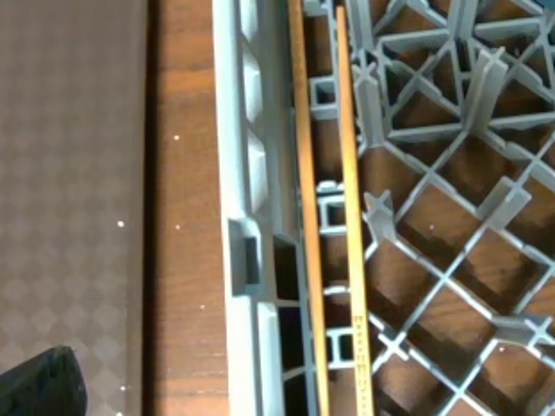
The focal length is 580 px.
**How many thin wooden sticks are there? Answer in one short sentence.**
There are two thin wooden sticks.

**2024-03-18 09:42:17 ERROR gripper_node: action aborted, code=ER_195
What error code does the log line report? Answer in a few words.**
ER_195

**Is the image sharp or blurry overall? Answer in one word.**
Blurry

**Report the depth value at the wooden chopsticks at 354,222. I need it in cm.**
The depth is 29.4 cm.

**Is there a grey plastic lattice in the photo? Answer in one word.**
Yes

